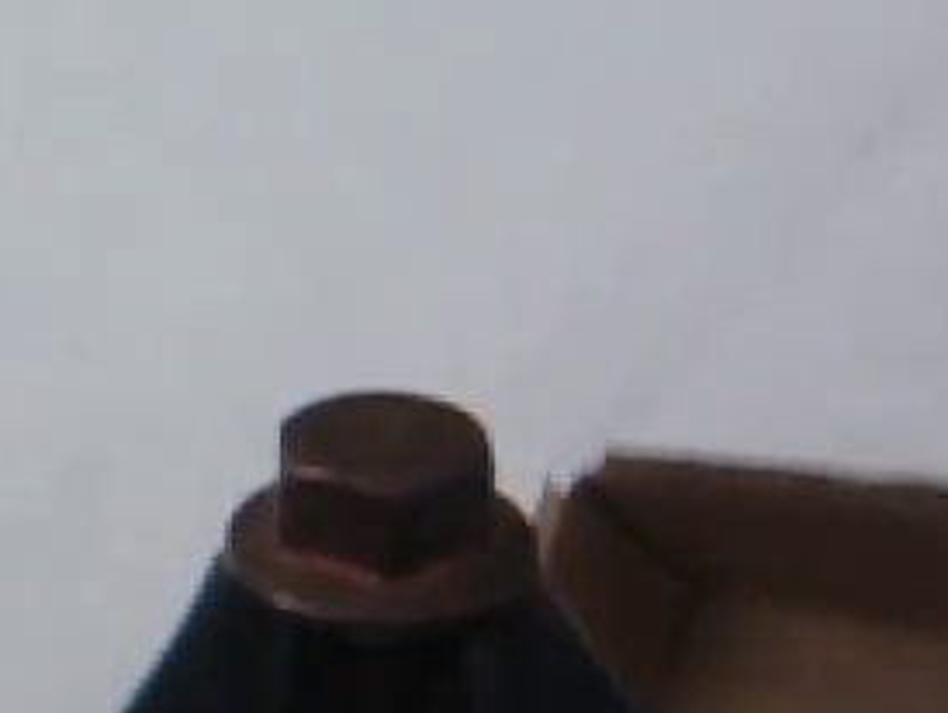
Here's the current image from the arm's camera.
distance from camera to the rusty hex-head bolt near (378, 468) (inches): 4.0
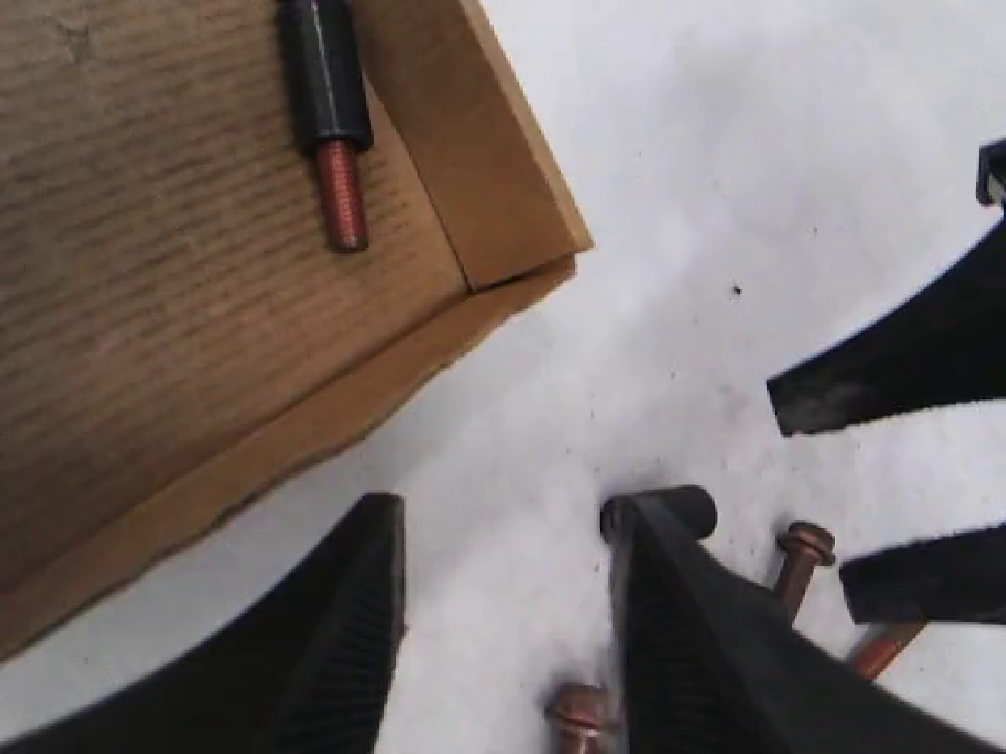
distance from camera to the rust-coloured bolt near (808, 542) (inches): 10.6
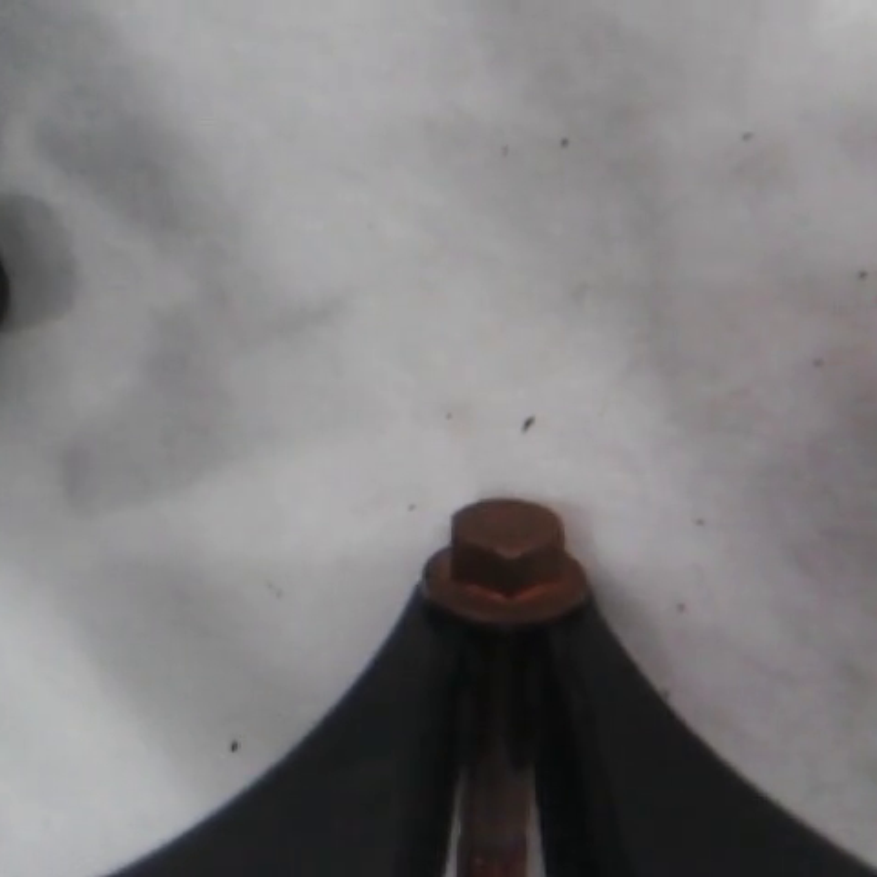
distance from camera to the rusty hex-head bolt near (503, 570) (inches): 4.1
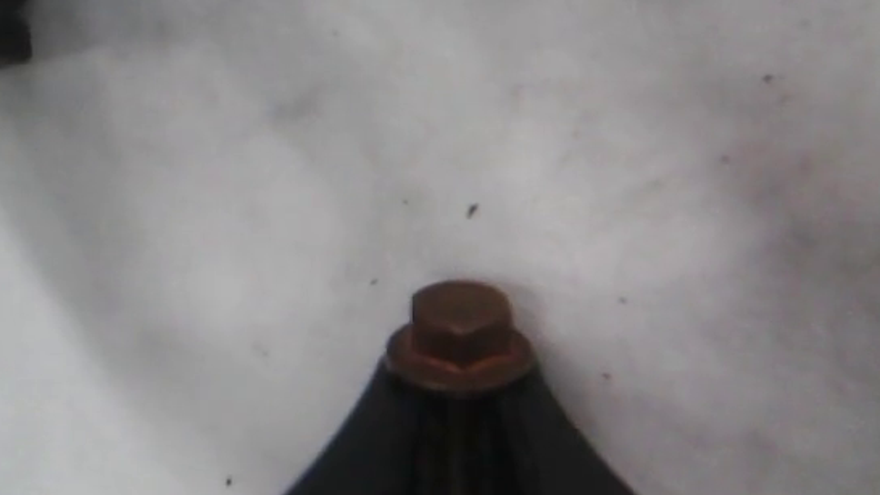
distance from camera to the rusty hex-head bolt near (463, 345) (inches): 4.1
